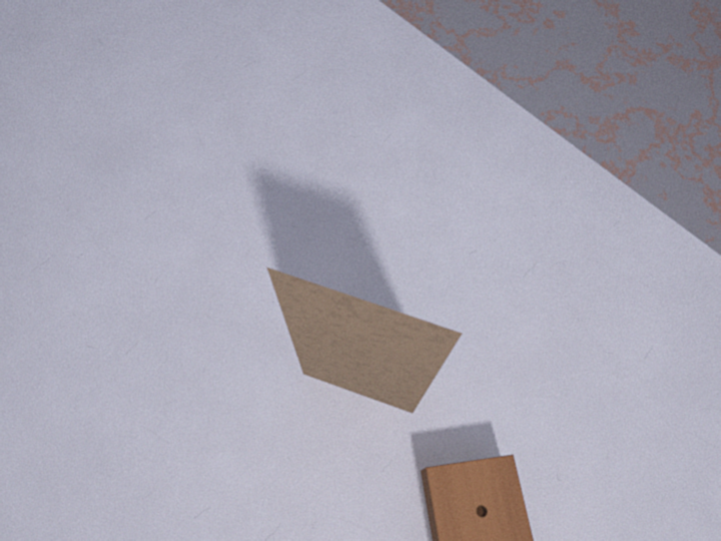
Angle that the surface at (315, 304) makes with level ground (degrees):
90
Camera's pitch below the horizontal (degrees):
67
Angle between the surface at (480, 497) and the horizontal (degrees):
0
